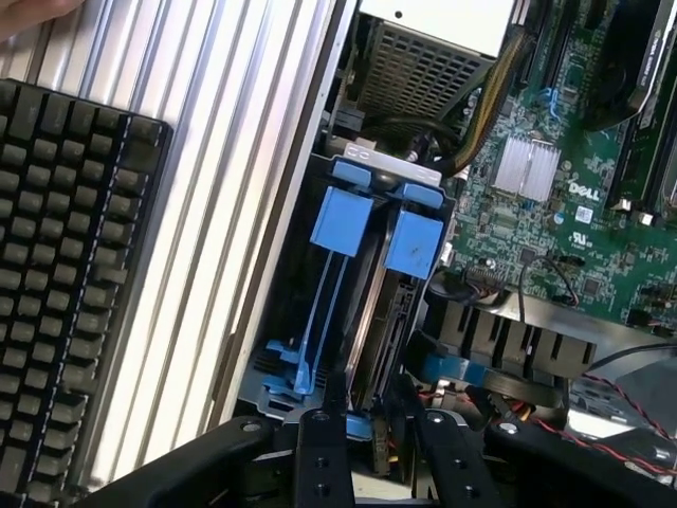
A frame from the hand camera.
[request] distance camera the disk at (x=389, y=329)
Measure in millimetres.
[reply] Roughly 190 millimetres
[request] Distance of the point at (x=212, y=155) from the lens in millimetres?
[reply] Roughly 338 millimetres
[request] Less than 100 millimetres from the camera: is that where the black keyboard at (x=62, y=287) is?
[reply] No
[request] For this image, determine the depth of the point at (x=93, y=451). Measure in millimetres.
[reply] Roughly 328 millimetres
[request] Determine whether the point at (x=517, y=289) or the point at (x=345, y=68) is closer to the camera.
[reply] The point at (x=345, y=68)
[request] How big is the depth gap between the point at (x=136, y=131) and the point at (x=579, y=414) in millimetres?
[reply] Roughly 49 millimetres
